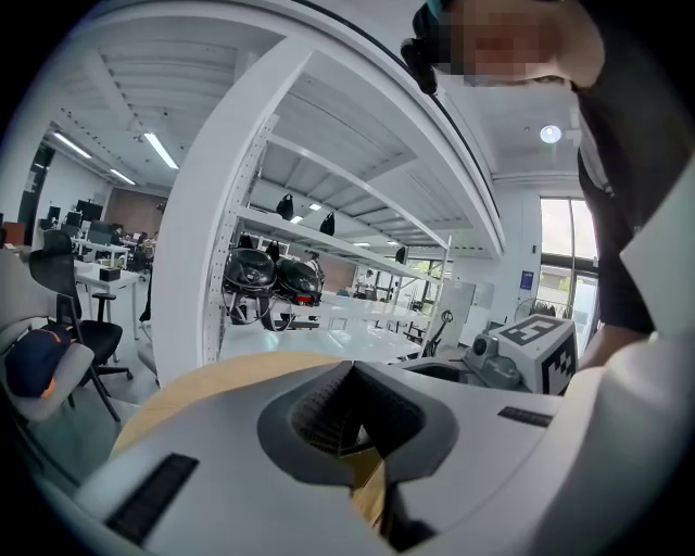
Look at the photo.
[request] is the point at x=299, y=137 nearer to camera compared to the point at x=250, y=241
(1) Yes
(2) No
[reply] (2)
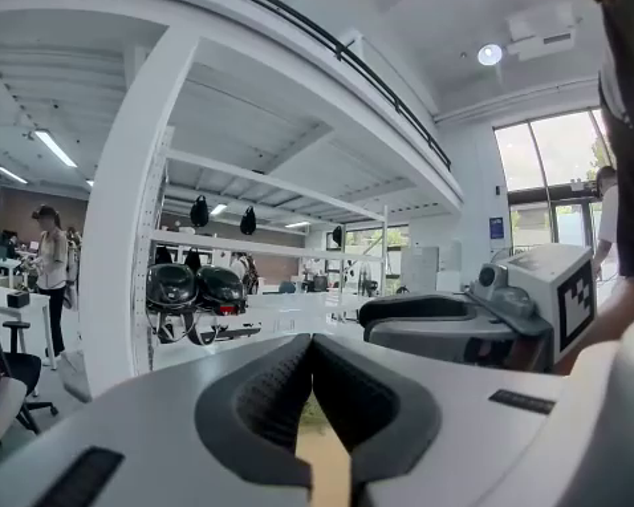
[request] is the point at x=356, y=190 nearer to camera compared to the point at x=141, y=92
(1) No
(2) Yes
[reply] (1)
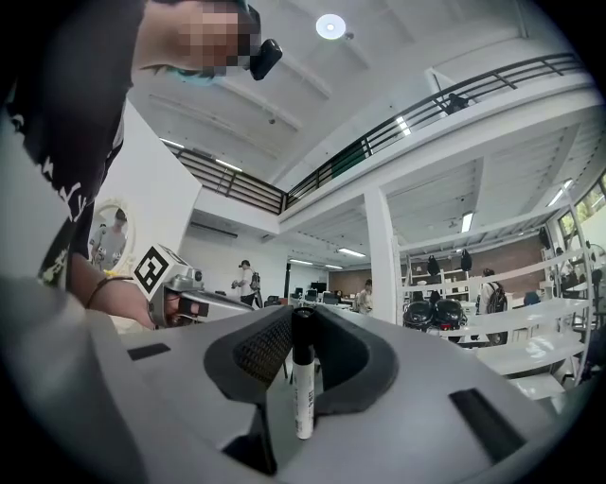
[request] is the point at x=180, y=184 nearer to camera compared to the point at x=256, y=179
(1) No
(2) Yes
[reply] (2)
